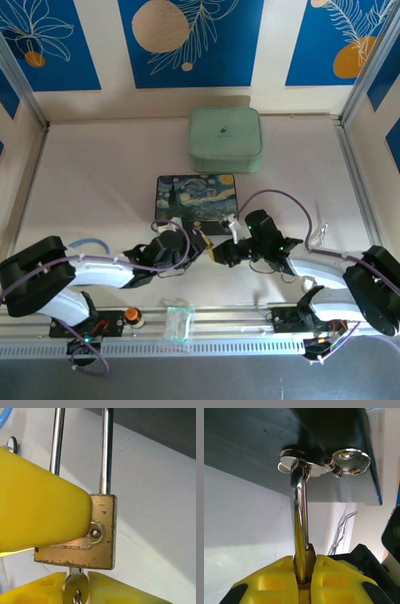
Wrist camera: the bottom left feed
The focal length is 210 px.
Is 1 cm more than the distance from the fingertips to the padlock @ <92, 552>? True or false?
False.

